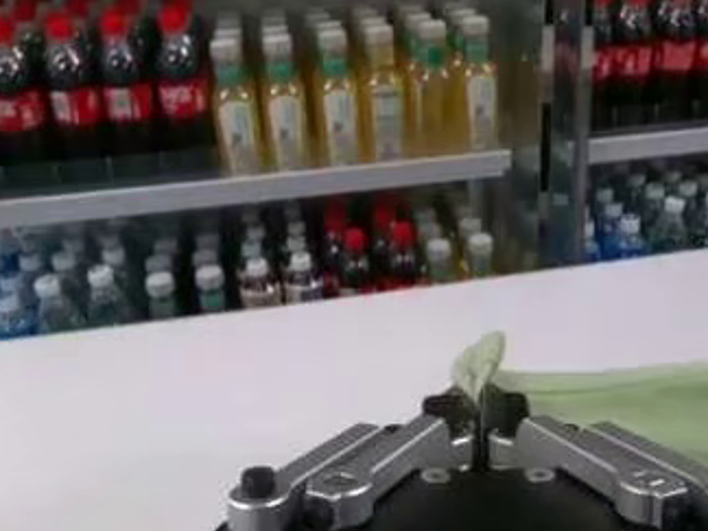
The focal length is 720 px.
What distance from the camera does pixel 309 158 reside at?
1065mm

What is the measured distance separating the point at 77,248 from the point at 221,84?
14.96 inches

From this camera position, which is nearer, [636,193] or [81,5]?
[81,5]

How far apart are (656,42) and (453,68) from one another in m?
0.335

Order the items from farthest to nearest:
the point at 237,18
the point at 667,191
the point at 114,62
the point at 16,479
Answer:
the point at 667,191 → the point at 237,18 → the point at 114,62 → the point at 16,479

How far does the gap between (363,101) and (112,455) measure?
2.390 ft

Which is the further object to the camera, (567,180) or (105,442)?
(567,180)

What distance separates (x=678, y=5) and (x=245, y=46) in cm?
67.1

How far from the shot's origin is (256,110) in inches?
40.71

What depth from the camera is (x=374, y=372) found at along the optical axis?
476 millimetres

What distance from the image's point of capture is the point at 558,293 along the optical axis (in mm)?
543

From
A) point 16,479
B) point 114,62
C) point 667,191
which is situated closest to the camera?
point 16,479

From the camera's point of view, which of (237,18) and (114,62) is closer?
(114,62)

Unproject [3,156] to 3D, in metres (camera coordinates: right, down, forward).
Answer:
(-0.471, -0.149, 1.018)

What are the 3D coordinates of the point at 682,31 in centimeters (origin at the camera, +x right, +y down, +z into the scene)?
(51.8, -36.8, 107.0)

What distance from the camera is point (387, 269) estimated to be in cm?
114.0

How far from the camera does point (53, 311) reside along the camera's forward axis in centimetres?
108.4

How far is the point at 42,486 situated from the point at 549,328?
0.327 meters

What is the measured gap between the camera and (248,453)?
1.376ft

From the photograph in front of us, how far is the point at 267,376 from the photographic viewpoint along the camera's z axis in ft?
1.578

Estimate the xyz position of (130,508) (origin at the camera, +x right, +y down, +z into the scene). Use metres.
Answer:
(-0.114, 0.124, 0.391)

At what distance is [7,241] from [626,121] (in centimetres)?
104.8

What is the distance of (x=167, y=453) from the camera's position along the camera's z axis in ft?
1.397
